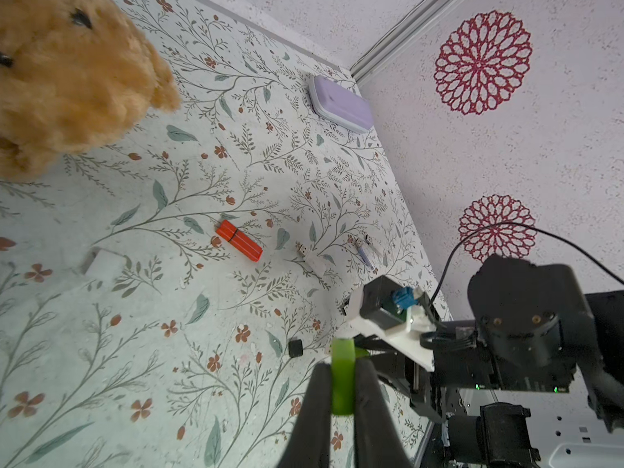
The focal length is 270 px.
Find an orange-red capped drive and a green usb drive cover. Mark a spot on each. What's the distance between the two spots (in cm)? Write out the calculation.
Orange-red capped drive: pixel (239, 240), depth ~ 29.9 cm
Green usb drive cover: pixel (343, 376), depth ~ 8.5 cm
Difference across the image ~ 12.0 cm
Depth difference = 29.9 - 8.5 = 21.4 cm
Straight-line distance = sqrt(difference across the image**2 + depth difference**2) = sqrt(12.0**2 + 21.4**2) = 24.5 cm
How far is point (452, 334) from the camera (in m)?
0.25
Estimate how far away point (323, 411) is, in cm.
6.9
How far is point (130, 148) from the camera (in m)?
0.25
